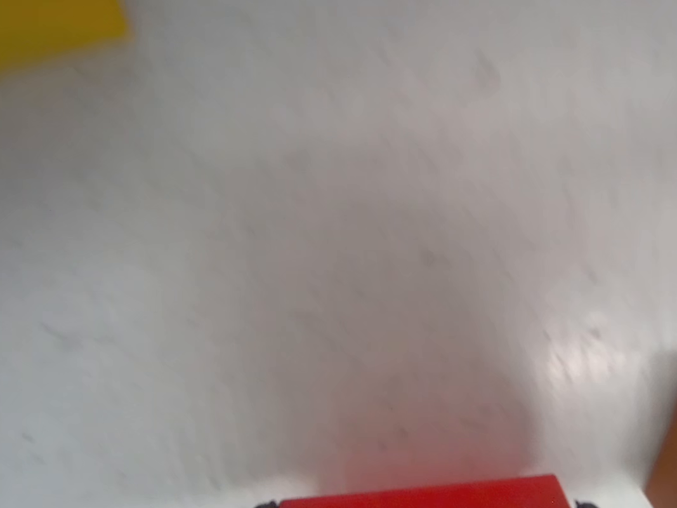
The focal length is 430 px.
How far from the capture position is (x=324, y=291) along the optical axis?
0.100m

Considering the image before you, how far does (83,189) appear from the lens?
0.336 ft

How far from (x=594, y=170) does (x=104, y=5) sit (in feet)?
0.332

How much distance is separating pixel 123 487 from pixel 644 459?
0.136m

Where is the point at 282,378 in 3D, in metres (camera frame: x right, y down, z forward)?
(-0.013, 0.029, 0.106)

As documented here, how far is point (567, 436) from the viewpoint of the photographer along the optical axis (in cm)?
9.8

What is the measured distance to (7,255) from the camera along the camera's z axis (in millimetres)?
109

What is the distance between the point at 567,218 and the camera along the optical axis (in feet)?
0.286

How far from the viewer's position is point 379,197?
0.093 meters

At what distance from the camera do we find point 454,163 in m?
0.089

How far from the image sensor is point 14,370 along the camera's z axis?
11.6 cm

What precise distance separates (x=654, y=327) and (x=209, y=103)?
109mm

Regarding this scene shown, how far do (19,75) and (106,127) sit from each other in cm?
1.8

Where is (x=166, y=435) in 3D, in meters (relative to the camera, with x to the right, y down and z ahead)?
(-0.043, 0.044, 0.115)

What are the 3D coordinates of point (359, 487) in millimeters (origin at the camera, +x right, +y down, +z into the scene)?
(6, 58, 110)

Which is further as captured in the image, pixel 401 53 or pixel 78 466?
pixel 78 466

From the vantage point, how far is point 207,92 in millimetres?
94

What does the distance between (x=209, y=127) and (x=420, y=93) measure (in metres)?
0.045

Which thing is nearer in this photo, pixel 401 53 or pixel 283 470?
pixel 401 53

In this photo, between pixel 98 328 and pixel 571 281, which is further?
pixel 98 328
